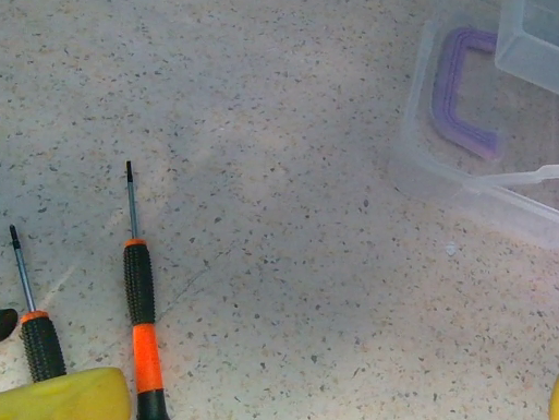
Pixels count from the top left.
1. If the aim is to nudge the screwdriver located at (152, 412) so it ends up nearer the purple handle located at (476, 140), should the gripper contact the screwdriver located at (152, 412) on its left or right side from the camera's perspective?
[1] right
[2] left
2
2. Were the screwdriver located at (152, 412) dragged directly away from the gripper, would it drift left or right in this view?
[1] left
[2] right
1
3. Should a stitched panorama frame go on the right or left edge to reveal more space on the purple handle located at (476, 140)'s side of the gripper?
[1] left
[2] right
2
